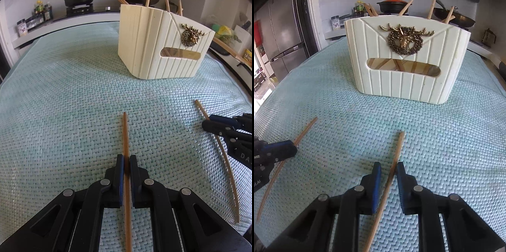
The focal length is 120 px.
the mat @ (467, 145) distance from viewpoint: 132mm.
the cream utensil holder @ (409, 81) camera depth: 155mm.
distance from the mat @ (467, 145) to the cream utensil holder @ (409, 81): 122mm.
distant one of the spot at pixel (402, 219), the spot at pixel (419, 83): The spot at pixel (419, 83).
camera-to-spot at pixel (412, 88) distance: 163mm.
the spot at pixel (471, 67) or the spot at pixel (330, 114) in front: The spot at pixel (330, 114).
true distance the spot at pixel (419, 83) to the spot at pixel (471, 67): 314mm.
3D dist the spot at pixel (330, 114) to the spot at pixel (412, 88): 134mm.
